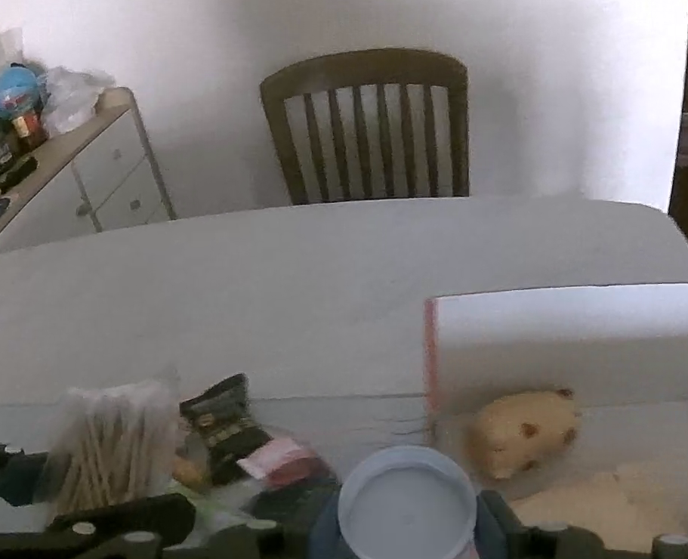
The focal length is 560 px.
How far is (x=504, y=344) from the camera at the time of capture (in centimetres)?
33.4

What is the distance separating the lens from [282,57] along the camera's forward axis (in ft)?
3.88

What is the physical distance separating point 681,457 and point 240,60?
1172 mm

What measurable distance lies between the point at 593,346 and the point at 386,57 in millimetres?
935

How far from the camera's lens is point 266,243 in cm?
61.6

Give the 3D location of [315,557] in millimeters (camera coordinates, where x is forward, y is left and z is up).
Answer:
(97, 6, -52)

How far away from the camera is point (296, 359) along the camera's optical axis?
46.0 centimetres

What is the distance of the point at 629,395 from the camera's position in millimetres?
347

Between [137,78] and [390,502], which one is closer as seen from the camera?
[390,502]

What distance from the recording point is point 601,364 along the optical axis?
33.4 cm

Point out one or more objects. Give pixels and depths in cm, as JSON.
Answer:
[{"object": "white table", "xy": [269, 285], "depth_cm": 55.4}, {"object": "tan toy animal", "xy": [529, 433], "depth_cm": 30.9}, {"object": "wooden chair", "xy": [369, 125], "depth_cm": 123.9}, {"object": "pale blue round lid", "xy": [407, 510], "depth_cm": 12.9}, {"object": "beige cloth", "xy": [601, 495], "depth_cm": 26.6}, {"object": "pink packet", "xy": [279, 464], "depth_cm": 34.9}]

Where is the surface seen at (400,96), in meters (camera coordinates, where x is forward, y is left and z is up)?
(1.172, -0.113, 0.400)

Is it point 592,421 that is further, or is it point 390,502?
point 592,421

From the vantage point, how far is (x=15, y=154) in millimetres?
1127

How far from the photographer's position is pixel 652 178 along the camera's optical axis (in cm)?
121.0

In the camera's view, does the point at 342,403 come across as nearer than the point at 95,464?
No

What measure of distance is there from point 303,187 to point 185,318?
82.5 cm

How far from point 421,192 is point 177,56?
0.66m
